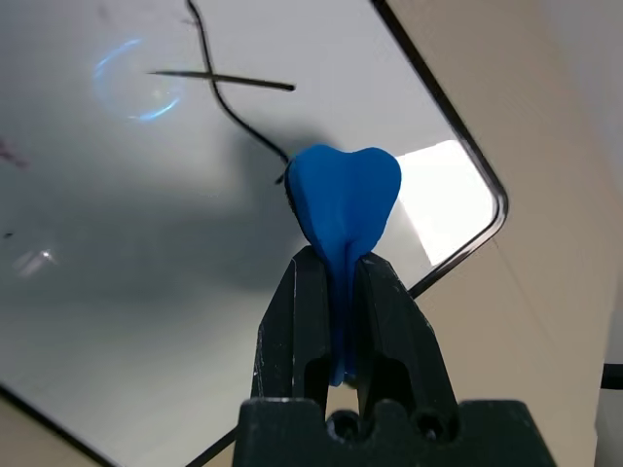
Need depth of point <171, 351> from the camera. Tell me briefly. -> About 15.4 cm from the camera.
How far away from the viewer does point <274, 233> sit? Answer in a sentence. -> I'd say 14.9 cm.
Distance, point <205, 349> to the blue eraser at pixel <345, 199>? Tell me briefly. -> 8.8 cm or so.
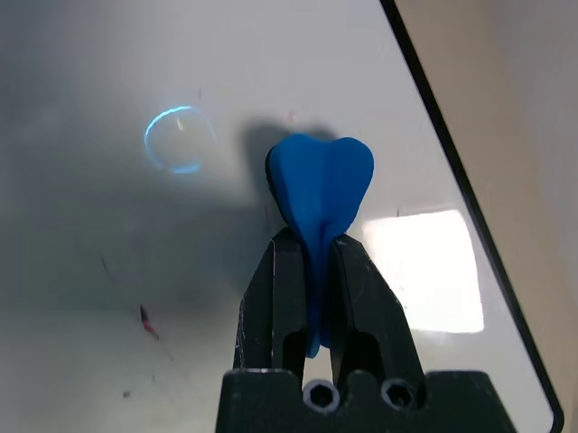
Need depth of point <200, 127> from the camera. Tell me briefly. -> About 12.5 cm from the camera.
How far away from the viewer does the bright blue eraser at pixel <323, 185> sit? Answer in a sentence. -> I'd say 11.8 cm.
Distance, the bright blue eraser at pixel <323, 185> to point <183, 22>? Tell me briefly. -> 7.3 cm or so.
